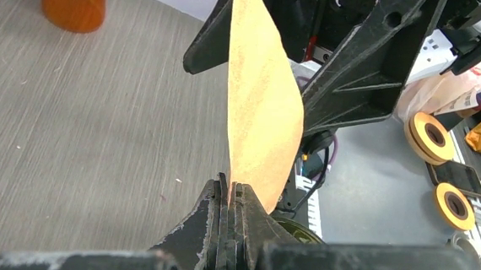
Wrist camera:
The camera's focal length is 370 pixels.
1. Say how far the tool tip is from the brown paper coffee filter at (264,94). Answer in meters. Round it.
0.04 m.
